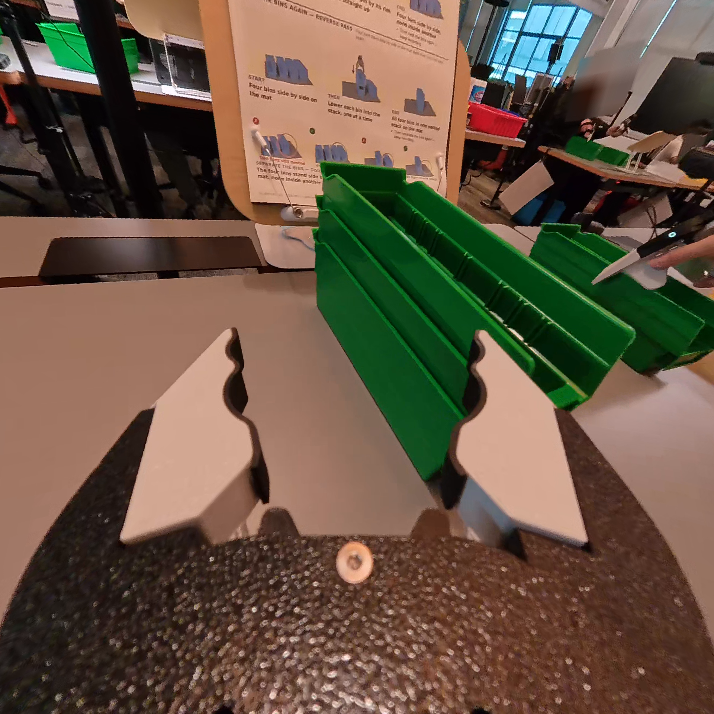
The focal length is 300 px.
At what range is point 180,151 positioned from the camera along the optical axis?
162.3 centimetres

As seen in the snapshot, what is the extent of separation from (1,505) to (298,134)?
0.421 meters

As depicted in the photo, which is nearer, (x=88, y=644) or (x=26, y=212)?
(x=88, y=644)

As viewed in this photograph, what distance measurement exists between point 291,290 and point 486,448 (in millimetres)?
393

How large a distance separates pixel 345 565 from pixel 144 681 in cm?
2.9

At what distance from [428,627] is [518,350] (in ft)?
0.461

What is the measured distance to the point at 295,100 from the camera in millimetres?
336

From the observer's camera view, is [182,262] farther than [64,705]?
Yes

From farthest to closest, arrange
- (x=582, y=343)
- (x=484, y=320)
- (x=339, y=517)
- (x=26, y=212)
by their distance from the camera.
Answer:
(x=26, y=212)
(x=339, y=517)
(x=582, y=343)
(x=484, y=320)

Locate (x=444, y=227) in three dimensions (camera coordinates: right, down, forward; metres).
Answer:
(0.087, -0.129, 0.298)

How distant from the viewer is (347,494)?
246 millimetres

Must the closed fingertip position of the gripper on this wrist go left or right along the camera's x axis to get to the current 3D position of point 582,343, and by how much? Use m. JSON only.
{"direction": "right", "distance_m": 0.157}

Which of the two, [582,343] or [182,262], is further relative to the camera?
[182,262]

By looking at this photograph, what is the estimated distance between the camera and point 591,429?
350mm

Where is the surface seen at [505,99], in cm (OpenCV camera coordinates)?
(239.2, -414.2, 481.1)

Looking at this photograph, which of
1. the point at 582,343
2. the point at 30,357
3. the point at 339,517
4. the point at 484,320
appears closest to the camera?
the point at 484,320

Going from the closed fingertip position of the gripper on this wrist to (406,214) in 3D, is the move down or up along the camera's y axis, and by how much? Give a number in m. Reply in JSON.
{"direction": "up", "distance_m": 0.148}

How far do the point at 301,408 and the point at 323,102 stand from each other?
1.149ft

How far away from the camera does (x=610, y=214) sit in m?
3.402

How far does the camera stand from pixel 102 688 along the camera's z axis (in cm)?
3.8

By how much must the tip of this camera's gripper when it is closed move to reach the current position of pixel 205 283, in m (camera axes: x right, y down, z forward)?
(-0.203, -0.084, 0.247)

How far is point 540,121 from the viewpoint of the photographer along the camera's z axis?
2.910 meters

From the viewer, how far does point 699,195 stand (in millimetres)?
3029

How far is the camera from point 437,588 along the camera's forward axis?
0.047 metres

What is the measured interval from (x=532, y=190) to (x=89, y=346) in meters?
3.767

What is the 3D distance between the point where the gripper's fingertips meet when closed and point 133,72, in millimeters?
1888

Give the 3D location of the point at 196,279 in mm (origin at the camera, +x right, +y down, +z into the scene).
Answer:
(-216, -104, 402)
